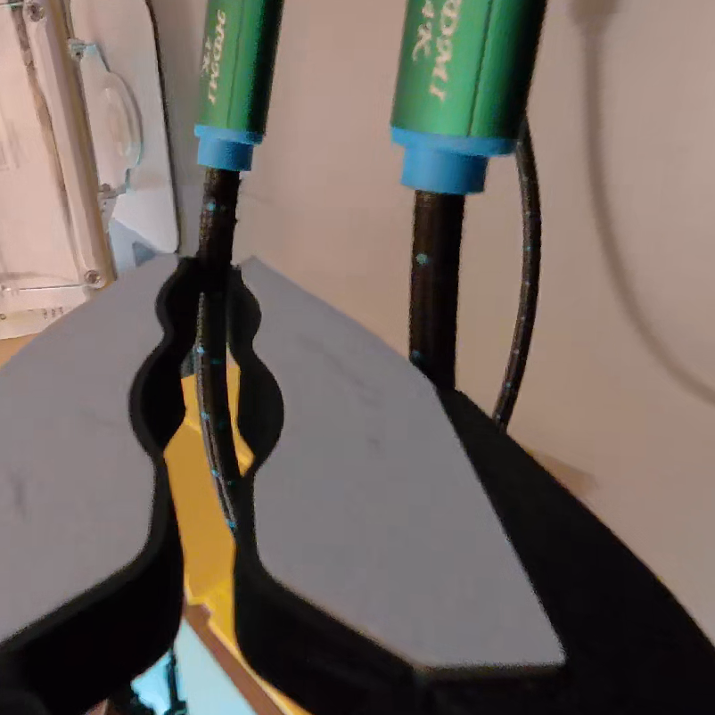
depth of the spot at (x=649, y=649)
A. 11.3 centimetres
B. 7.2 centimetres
B.
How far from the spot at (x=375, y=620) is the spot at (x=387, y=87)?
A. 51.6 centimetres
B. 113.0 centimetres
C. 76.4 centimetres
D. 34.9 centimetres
D.
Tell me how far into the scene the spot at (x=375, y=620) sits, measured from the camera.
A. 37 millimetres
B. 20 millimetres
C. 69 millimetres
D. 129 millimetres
C.
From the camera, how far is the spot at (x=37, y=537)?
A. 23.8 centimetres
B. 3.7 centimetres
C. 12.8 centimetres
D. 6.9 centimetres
D.
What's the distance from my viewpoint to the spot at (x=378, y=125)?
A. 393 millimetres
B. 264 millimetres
A.
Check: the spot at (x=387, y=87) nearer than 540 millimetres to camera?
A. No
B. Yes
B.
